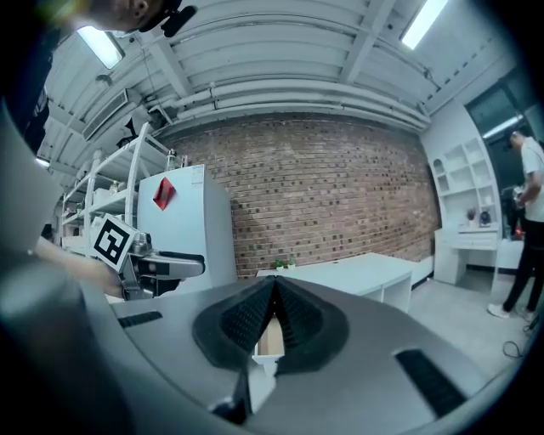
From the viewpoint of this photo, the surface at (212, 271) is 60.4 centimeters away.
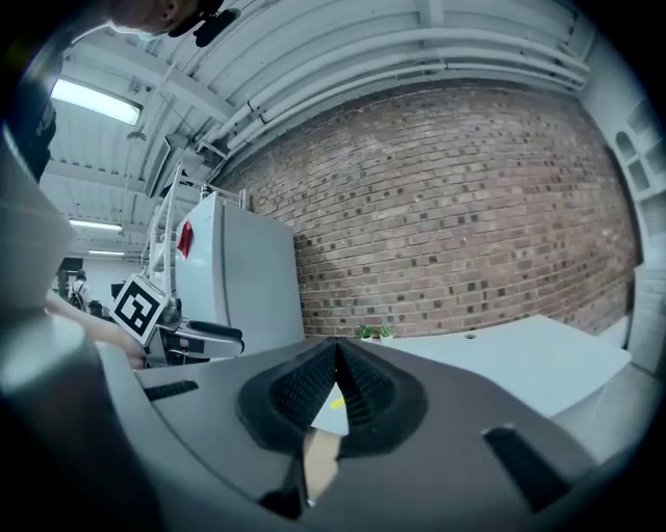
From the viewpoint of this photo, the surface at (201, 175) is 142.4 centimeters away.
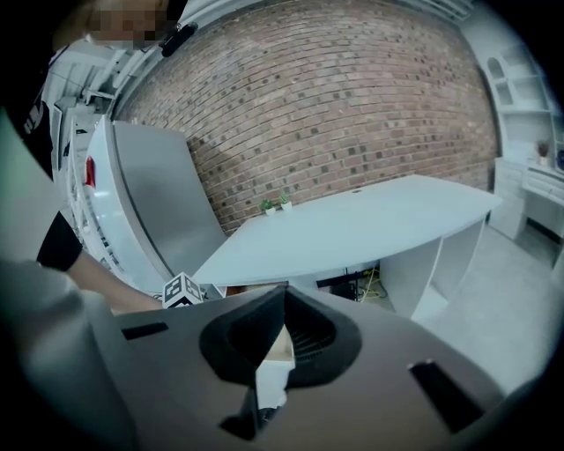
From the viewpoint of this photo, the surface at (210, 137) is 73.2 centimeters away.
